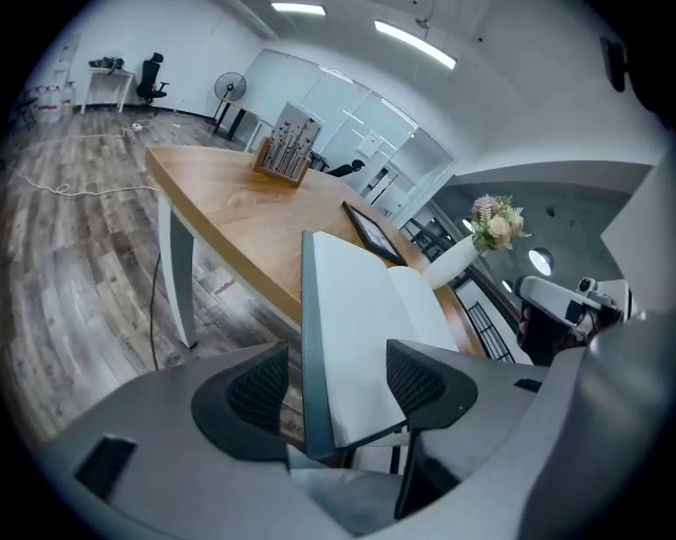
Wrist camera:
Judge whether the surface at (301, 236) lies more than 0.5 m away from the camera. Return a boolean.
False

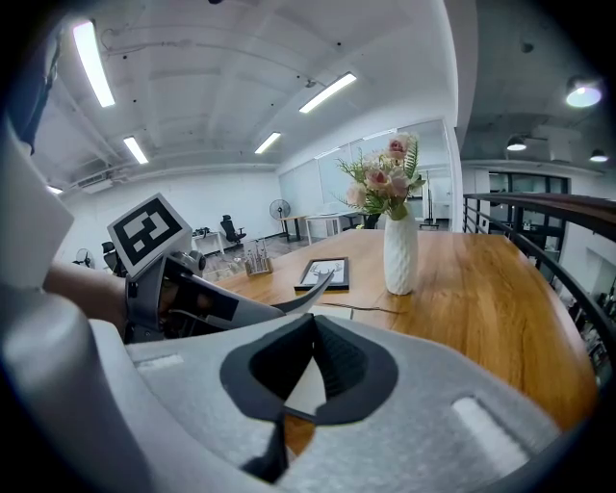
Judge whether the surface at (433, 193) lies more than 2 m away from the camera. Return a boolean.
True

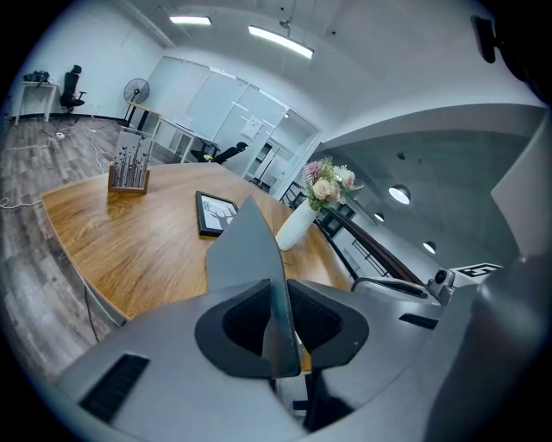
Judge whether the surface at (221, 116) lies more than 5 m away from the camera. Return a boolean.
False

